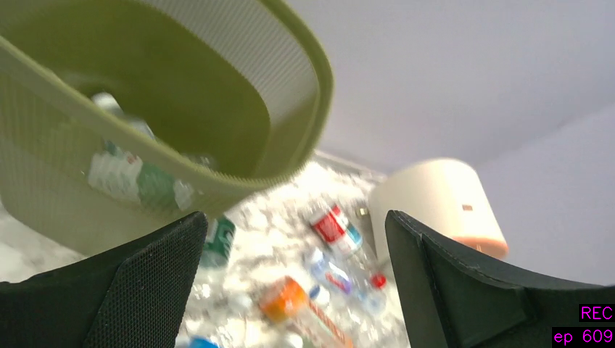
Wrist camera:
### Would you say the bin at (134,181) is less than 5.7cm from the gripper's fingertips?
No.

